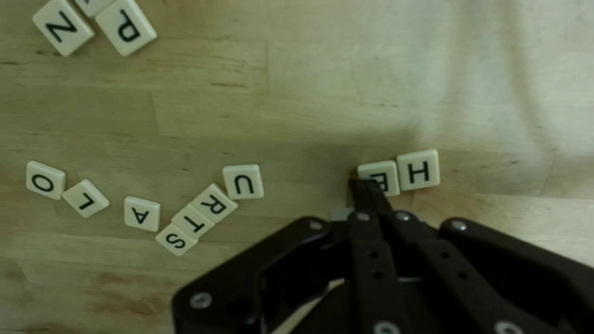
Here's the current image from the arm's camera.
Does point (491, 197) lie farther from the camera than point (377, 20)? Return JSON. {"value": true}
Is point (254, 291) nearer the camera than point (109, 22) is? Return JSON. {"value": true}
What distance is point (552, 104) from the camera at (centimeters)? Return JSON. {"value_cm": 14.7}
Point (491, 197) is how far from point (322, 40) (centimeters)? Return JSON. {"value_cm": 11.5}
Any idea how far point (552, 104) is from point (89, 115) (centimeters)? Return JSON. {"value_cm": 21.4}
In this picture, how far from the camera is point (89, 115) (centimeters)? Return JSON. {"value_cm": 16.8}
